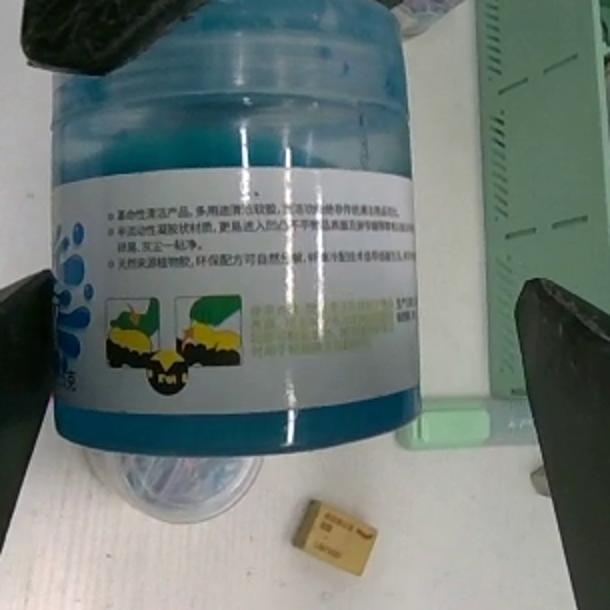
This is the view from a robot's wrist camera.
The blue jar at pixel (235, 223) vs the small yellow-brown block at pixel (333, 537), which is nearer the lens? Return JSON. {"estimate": "blue jar"}
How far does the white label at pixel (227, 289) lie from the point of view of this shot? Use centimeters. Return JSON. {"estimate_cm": 11.5}
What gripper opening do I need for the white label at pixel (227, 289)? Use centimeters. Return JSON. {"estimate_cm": 3.5}
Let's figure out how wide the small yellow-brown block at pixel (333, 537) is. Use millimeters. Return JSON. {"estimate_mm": 21}
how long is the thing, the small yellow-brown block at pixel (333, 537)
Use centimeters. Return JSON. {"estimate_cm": 3.4}
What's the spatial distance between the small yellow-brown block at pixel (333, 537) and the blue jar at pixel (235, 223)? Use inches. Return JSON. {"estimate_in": 10.6}
